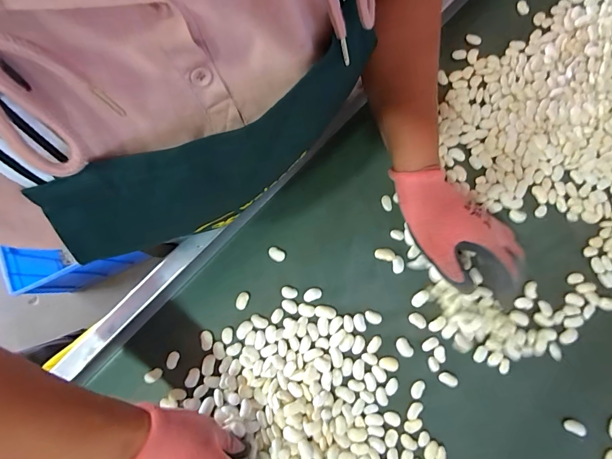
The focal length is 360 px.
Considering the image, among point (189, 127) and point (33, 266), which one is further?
point (33, 266)

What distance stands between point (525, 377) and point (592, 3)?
0.507 metres

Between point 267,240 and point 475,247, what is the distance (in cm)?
23.8

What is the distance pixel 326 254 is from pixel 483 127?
10.37 inches

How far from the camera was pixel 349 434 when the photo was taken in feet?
1.309

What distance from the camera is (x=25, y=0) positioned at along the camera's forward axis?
5.00 inches

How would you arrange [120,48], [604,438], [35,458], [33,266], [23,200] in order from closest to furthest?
[120,48] → [23,200] → [35,458] → [604,438] → [33,266]

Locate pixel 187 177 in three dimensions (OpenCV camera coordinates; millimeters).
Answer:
(-70, -31, 218)

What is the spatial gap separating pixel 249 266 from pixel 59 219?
9.75 inches

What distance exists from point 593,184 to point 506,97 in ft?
0.509

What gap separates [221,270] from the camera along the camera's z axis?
17.43 inches

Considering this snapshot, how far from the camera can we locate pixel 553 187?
1.426 feet

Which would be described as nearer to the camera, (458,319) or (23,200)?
(23,200)

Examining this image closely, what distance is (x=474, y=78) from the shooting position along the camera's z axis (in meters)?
0.466

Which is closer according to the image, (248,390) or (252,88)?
(252,88)

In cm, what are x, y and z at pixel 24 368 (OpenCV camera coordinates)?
(-22.2, 11.0, 30.0)

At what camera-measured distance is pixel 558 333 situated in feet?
1.312

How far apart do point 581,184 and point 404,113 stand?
27.4 centimetres

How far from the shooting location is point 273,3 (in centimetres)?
18.5

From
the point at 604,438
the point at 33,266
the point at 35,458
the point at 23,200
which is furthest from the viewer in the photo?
the point at 33,266

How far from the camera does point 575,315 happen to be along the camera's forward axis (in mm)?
403

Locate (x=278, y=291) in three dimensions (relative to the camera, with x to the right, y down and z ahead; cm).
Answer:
(-3.2, 7.6, 43.6)

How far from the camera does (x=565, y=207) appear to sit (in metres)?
0.427
